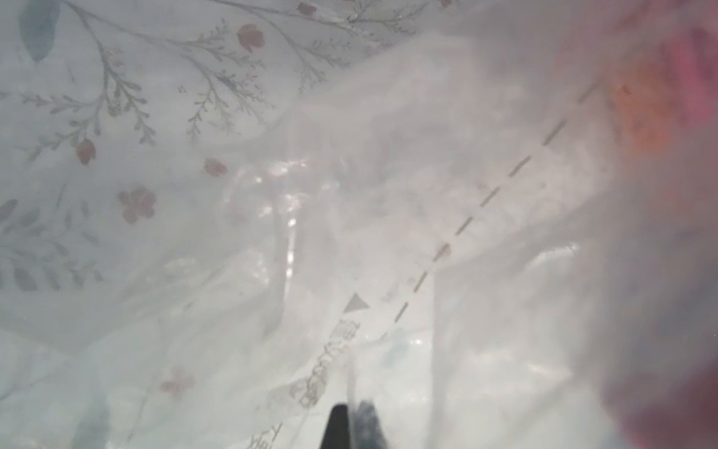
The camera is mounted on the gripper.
In this photo, of the spot at x=188, y=26 and the spot at x=53, y=371, the one closer to the camera is the spot at x=53, y=371.
Along the optical axis, the spot at x=300, y=88 is offset behind the spot at x=220, y=344 by 35 mm.
The spot at x=45, y=28 lies at roughly 179 mm from the camera.
